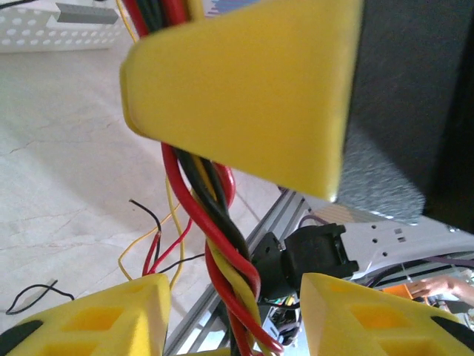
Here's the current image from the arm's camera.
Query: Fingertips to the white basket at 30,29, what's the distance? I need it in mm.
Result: 343 mm
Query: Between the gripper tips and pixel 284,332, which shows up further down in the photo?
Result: pixel 284,332
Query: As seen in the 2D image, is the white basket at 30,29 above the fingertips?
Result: yes
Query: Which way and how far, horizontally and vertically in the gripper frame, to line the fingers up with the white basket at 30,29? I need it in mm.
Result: left by 205 mm and up by 81 mm
